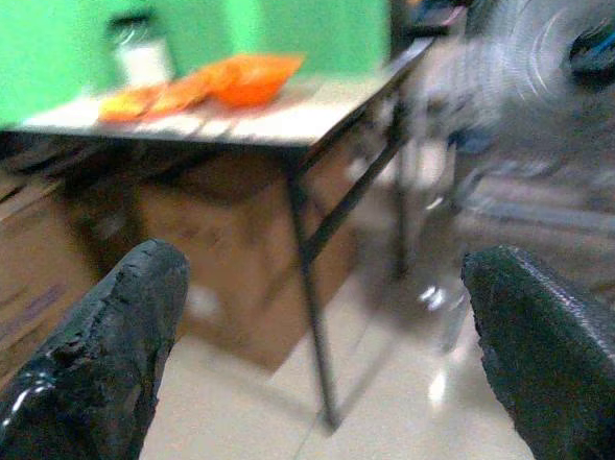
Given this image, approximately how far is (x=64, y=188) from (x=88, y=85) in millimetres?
238

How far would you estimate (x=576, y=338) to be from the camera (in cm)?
6.5

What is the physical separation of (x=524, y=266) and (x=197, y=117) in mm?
653

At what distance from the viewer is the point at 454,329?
1037 millimetres

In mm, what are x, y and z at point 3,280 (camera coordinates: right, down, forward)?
(-644, 106, 878)

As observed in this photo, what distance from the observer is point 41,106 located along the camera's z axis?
33.98 inches

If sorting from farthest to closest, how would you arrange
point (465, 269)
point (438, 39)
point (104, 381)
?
point (438, 39) > point (465, 269) > point (104, 381)

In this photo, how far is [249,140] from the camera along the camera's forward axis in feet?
1.85

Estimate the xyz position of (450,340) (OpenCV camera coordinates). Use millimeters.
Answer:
(350, 273, 1046)

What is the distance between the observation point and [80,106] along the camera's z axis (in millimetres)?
872

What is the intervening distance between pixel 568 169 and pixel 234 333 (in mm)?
802

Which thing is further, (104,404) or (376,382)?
(376,382)

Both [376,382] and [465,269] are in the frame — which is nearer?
[465,269]

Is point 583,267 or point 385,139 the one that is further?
point 385,139

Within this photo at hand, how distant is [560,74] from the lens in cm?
70.1

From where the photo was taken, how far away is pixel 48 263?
0.94 metres

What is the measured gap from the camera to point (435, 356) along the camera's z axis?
1038 mm

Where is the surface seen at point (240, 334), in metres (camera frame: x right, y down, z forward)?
(-0.162, 0.252, 1.013)

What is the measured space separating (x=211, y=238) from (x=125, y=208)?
0.902 feet

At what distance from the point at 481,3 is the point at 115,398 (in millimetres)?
874

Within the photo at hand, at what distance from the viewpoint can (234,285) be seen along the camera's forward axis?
3.029ft

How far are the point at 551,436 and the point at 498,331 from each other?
0.02 metres

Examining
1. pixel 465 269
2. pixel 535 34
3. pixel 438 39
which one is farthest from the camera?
pixel 438 39
